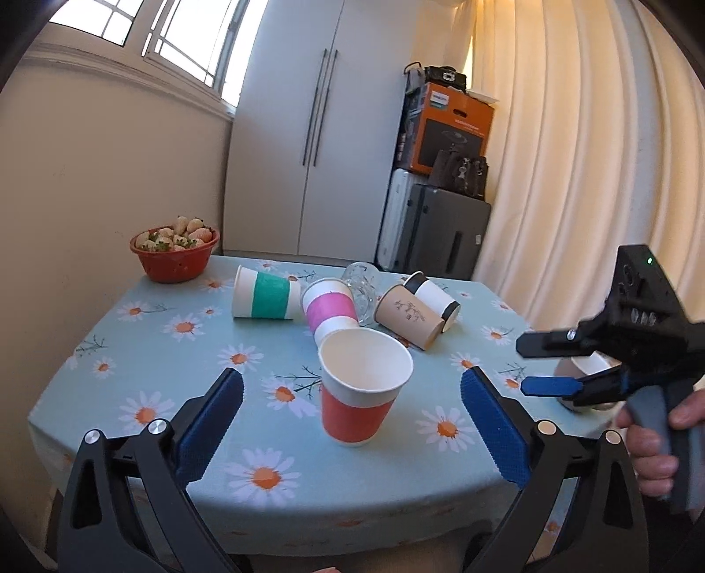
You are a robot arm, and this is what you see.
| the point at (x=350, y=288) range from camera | 38.9cm. |
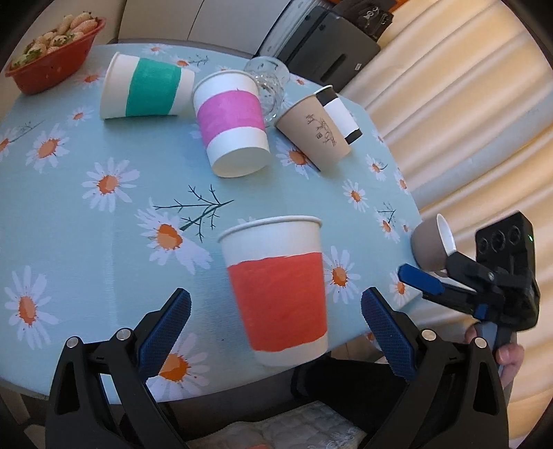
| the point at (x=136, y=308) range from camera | 12.1cm. |
